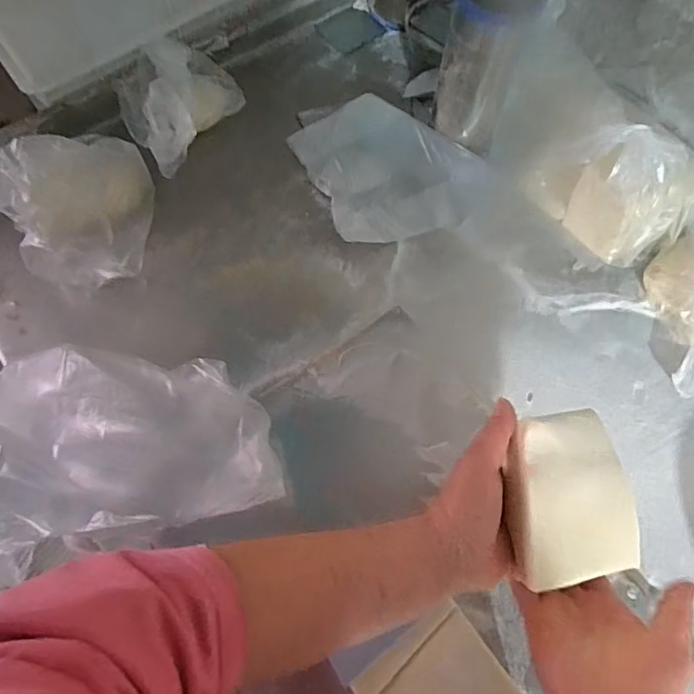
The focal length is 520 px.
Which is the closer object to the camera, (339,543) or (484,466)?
(339,543)

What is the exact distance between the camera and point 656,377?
1.929ft

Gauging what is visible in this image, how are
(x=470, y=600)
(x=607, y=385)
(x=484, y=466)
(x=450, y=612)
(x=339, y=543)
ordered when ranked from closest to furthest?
(x=339, y=543) < (x=484, y=466) < (x=450, y=612) < (x=470, y=600) < (x=607, y=385)

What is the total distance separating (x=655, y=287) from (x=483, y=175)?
0.25m

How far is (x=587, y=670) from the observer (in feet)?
1.11

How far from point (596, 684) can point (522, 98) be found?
65.1 centimetres

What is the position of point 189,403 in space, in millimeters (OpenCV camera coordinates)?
(-146, 52, 480)

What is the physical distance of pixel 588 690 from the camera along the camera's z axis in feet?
1.07

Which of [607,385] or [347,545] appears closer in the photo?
[347,545]

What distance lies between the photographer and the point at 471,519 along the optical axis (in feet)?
1.15

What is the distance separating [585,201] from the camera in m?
0.62

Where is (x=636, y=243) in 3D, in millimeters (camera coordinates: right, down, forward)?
(335, -120, 602)

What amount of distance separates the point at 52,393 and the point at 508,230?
1.729ft

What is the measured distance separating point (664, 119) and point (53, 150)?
67.6 cm

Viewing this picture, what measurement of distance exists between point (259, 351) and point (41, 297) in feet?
0.88

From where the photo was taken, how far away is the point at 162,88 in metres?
0.62

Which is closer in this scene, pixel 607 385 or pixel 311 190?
pixel 607 385

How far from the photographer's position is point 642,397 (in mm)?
583

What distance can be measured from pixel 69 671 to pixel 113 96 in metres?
0.68

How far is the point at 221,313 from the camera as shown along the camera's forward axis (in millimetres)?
602

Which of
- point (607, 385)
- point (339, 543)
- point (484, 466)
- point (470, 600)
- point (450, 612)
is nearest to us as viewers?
point (339, 543)

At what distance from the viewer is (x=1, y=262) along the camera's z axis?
0.61 meters

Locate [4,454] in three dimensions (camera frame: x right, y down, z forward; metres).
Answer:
(-0.297, 0.093, 0.450)
